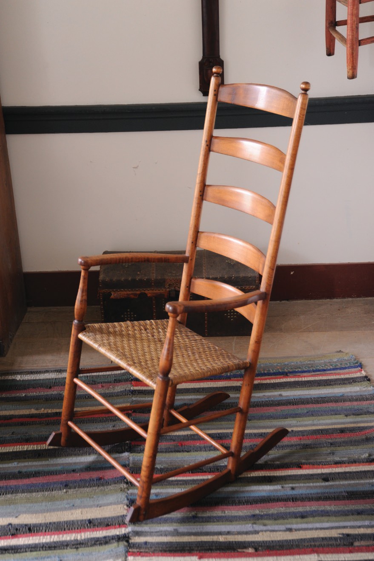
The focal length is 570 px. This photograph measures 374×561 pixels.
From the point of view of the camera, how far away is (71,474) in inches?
70.6

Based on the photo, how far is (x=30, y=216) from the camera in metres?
2.81

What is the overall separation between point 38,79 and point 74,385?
152 cm

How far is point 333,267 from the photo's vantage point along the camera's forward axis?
291 centimetres

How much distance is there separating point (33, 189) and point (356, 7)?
1.63 meters

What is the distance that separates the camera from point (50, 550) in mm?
1525

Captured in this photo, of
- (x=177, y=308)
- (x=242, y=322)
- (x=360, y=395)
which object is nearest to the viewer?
(x=177, y=308)

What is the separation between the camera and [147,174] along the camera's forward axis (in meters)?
2.76

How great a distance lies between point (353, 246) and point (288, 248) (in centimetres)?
33

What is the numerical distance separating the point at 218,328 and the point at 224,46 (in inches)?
50.3

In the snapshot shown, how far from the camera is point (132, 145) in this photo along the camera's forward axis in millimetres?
2715

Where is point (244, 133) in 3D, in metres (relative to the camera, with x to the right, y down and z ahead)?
(0.27, -0.70, 2.71)

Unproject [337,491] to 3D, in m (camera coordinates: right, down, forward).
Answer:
(0.45, 0.64, 1.72)

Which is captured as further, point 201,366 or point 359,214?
point 359,214

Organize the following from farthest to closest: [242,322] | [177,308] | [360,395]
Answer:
[242,322] → [360,395] → [177,308]

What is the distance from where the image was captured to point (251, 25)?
254 centimetres

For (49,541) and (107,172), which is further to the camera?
(107,172)

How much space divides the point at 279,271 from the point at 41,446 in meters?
1.51

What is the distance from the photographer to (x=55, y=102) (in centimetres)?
264

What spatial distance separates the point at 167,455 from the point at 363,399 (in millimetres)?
790

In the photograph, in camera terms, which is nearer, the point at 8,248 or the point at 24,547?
the point at 24,547

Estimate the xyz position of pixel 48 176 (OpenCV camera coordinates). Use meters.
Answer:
(-0.67, -0.50, 2.75)

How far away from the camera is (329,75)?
262cm
